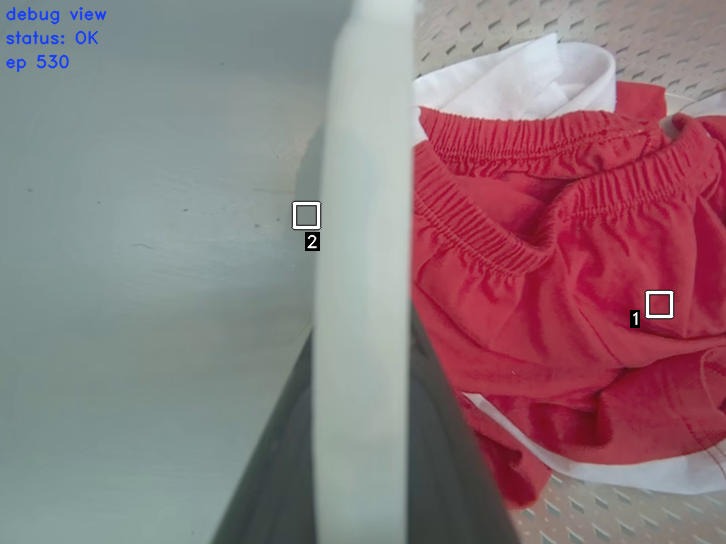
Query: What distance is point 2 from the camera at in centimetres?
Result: approx. 19.5 centimetres
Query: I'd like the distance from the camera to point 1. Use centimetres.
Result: approx. 16.3 centimetres
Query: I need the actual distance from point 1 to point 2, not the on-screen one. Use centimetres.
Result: approx. 15.8 centimetres
